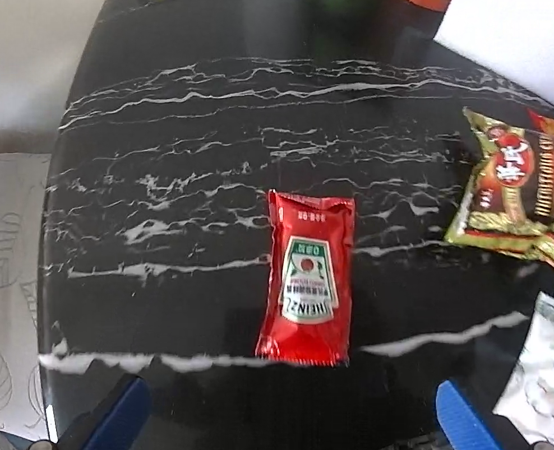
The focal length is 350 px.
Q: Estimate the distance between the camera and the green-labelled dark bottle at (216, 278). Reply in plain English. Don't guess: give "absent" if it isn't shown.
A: absent
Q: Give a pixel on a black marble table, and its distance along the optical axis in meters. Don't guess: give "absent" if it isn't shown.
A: (205, 136), 0.159 meters
